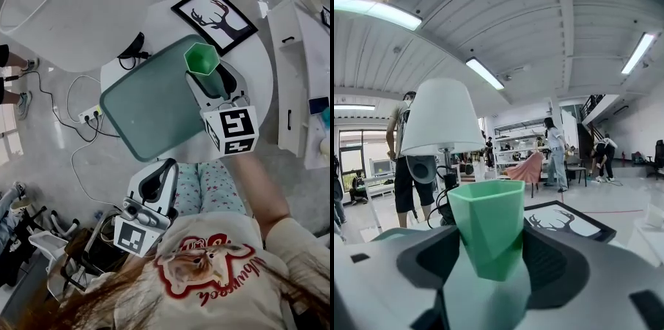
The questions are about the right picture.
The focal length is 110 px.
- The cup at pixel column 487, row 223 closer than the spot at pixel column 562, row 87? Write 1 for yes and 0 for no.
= 1
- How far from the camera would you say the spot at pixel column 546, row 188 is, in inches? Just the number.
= 102.3
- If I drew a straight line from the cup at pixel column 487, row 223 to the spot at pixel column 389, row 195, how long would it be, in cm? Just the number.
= 461.6
